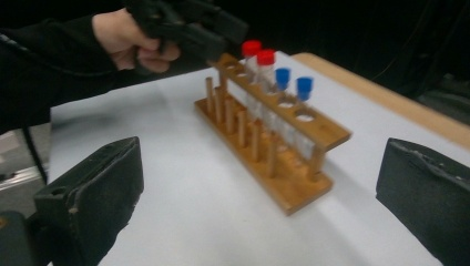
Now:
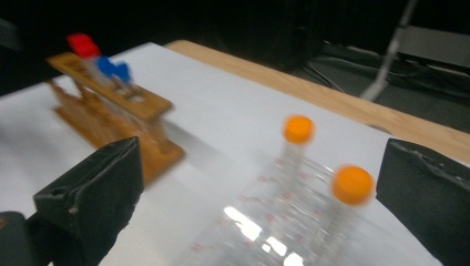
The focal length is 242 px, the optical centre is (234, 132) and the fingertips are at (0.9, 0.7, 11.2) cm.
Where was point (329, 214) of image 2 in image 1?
out of view
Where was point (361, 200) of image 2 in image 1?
out of view
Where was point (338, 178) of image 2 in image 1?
out of view
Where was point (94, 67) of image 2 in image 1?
[271, 76]
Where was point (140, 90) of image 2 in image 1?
[312, 109]
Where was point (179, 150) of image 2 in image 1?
[327, 181]
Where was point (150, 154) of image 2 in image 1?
[295, 177]
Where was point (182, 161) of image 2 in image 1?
[328, 193]
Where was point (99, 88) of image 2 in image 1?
[262, 96]
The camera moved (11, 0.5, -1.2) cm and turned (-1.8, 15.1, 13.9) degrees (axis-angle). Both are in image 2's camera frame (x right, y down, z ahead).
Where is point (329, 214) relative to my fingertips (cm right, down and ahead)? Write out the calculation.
In image 1: out of view, so can't triangulate
Depth by eye ≈ 15.3 cm
Right of the camera = (x - centre x) · depth / focal length = (329 - 234) · 15.3 / 242 = 6.0 cm
Down from the camera = (y - centre y) · depth / focal length = (214 - 132) · 15.3 / 242 = 5.2 cm
Offset = (right, down, depth) - fingertips = (6.0, 5.2, 15.3) - (0.9, 0.7, 11.2) = (5.1, 4.5, 4.1) cm
Between the fingers? no
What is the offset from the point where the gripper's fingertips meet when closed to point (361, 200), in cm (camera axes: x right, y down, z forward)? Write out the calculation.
In image 1: out of view, so can't triangulate
Depth by eye ≈ 12.8 cm
Right of the camera = (x - centre x) · depth / focal length = (361 - 234) · 12.8 / 242 = 6.7 cm
Down from the camera = (y - centre y) · depth / focal length = (200 - 132) · 12.8 / 242 = 3.6 cm
Offset = (right, down, depth) - fingertips = (6.7, 3.6, 12.8) - (0.9, 0.7, 11.2) = (5.8, 2.9, 1.6) cm
Between the fingers? no
